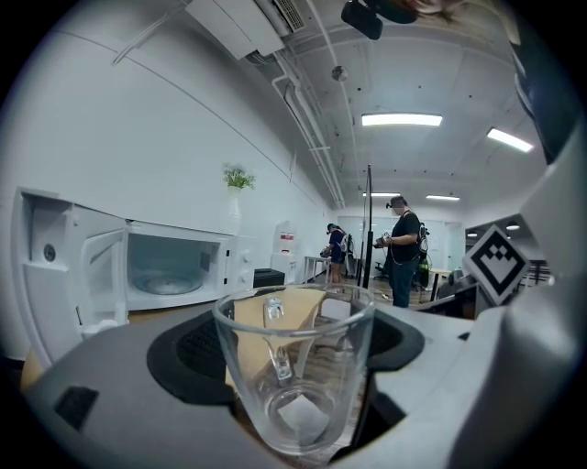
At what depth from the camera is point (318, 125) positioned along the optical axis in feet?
6.219

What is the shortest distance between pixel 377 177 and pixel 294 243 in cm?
452.5

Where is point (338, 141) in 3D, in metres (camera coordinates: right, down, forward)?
(1.246, -2.520, 3.215)

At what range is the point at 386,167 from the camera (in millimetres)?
3758

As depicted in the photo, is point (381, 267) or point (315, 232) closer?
point (315, 232)

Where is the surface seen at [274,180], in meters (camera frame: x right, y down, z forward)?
(-0.276, -0.830, 2.036)

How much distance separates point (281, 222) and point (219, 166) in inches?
51.35

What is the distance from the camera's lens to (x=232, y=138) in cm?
125.4

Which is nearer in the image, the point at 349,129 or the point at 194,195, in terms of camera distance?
the point at 194,195

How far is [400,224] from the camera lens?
141.4 centimetres

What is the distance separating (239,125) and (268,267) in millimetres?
1910

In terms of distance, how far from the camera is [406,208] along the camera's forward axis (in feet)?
4.715

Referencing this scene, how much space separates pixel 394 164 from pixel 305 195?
319.9 cm

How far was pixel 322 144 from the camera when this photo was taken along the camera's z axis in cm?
218.0

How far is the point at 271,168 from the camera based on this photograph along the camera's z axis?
6.290 feet

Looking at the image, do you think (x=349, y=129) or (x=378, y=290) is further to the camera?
(x=378, y=290)

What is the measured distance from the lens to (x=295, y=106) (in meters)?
1.486
